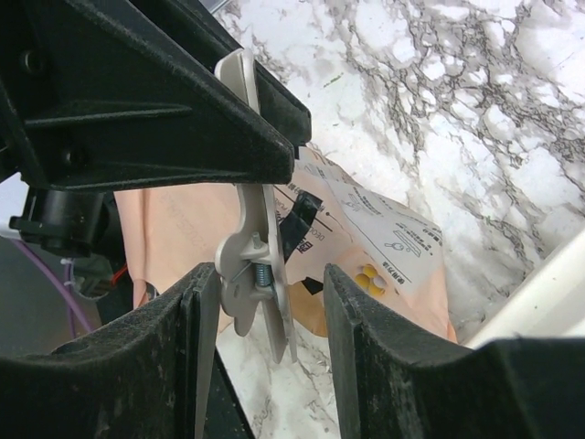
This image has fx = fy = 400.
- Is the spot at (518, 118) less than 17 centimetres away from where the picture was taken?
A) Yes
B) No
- B)
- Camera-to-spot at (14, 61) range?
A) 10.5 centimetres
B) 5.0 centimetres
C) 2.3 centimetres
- A)
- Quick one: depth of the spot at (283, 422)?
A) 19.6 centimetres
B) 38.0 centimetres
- B)
